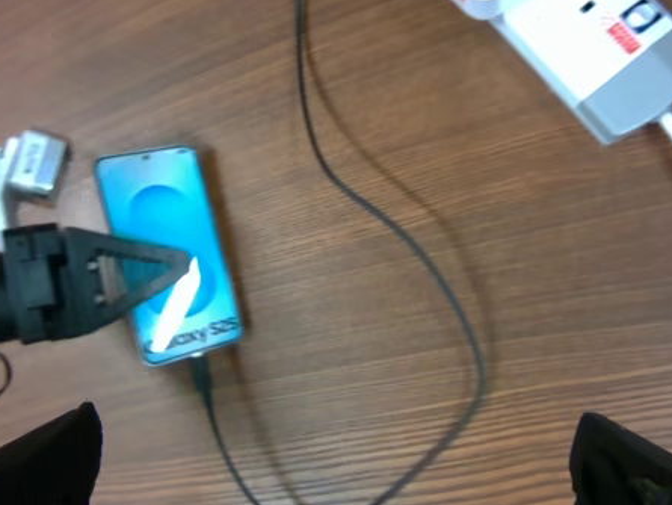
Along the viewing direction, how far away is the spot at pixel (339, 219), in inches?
13.5 in
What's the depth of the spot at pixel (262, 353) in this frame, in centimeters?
35.7 cm
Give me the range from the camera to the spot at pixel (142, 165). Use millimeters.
333 mm
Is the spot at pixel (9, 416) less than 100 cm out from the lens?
yes
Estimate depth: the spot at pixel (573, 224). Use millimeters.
302 mm
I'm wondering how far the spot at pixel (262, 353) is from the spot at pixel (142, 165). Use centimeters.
15.5 cm
